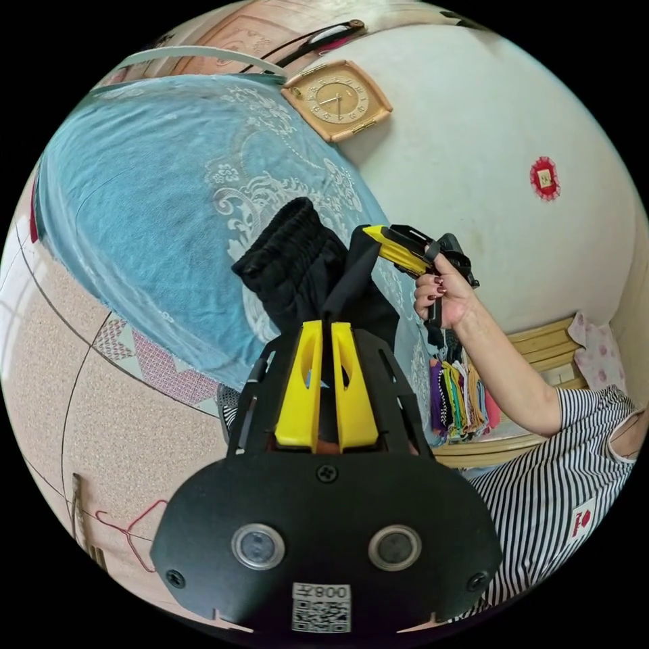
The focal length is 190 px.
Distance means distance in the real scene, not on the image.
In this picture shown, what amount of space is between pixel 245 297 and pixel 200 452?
0.959 m

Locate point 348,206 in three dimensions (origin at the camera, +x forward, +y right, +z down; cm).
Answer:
(75.6, 9.3, -56.9)

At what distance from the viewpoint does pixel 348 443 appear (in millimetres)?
62

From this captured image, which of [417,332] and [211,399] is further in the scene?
[417,332]

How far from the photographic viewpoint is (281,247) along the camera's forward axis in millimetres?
287

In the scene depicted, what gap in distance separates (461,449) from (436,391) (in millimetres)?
1481

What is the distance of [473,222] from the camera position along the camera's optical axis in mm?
1083

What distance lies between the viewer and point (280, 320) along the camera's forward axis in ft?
1.006

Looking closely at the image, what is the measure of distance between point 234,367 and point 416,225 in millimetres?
1567

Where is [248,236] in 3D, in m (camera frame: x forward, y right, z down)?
(0.312, -0.149, -0.177)

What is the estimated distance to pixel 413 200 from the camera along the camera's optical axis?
1.120 m

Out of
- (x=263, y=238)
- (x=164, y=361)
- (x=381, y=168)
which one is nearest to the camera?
(x=263, y=238)

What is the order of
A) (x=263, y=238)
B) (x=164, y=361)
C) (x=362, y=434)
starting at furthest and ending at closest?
1. (x=164, y=361)
2. (x=263, y=238)
3. (x=362, y=434)

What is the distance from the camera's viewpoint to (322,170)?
0.637 m

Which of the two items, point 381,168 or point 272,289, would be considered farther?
point 381,168

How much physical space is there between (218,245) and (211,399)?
34.57 inches

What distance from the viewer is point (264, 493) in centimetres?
4.1

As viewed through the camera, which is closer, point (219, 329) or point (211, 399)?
point (219, 329)

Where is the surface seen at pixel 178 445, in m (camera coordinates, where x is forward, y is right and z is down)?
(0.653, -0.735, 0.559)

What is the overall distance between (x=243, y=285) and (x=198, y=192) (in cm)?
19.8

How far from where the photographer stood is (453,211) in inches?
42.48

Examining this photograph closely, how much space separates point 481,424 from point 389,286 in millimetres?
1193

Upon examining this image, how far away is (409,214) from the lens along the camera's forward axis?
1.220 metres
